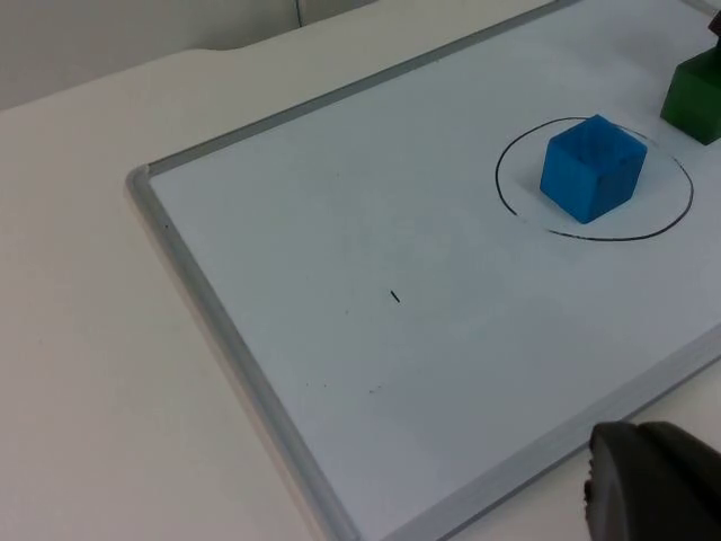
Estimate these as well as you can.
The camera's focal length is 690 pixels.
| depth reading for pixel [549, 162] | 20.1 inches. |
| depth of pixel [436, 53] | 26.9 inches. |
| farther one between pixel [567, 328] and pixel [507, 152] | Pixel [507, 152]. |
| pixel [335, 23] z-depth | 29.0 inches. |
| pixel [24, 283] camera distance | 20.4 inches. |
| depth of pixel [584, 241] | 20.1 inches. |
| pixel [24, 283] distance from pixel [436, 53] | 16.8 inches. |
